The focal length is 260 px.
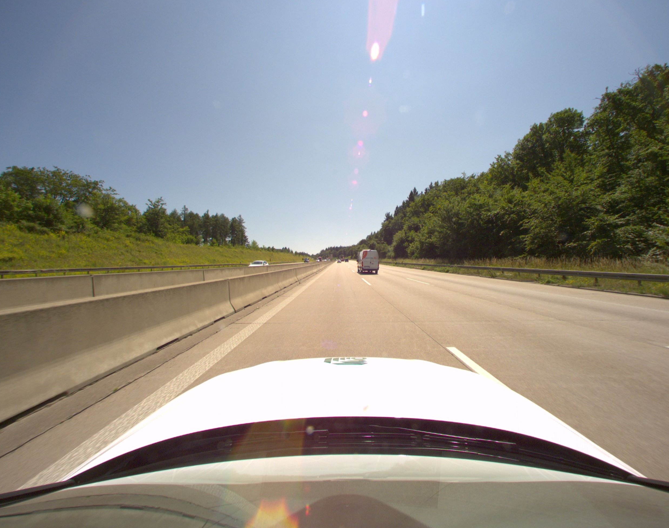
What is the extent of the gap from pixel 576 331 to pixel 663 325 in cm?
252

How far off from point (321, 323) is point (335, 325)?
47 centimetres

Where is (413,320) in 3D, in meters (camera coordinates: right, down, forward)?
(2.05, 1.44, 6.69)

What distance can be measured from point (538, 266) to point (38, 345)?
25.0m

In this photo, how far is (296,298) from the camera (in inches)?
441

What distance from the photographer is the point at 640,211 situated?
2639 centimetres

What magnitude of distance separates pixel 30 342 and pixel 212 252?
70.1 meters

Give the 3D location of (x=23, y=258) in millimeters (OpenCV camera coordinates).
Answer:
(-28584, -496, 24915)

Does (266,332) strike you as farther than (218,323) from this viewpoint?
No

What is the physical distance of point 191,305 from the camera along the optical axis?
5822 millimetres

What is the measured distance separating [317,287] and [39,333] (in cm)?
1304

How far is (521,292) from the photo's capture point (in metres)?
12.0

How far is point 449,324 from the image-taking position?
6302 millimetres

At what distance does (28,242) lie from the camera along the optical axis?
28000 millimetres

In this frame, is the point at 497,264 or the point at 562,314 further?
the point at 497,264

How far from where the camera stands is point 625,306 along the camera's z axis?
8239 mm

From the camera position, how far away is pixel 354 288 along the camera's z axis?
1495 cm

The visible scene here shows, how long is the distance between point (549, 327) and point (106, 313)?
8.35 m

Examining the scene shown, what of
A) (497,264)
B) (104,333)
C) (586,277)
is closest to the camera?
(104,333)

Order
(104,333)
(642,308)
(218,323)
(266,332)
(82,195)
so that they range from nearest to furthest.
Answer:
(104,333), (266,332), (218,323), (642,308), (82,195)

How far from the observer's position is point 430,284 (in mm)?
16537

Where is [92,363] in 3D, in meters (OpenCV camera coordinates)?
(-3.09, 1.25, 3.46)
